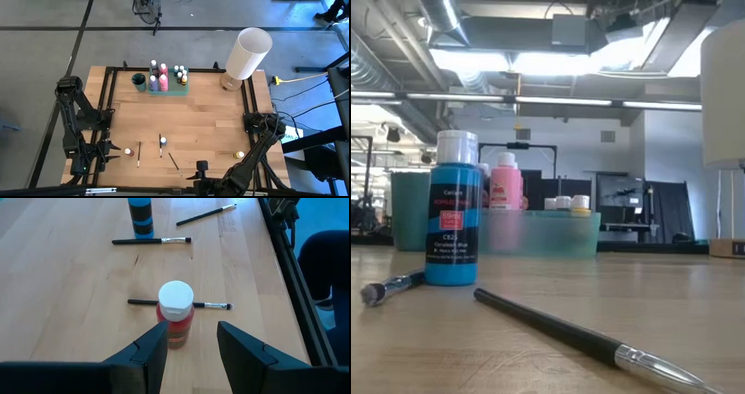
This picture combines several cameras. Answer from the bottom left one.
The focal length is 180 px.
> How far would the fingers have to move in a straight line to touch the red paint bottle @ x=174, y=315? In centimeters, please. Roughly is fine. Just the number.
3
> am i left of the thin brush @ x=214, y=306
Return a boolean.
true
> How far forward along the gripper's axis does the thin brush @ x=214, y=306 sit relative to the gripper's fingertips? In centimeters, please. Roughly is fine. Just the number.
13
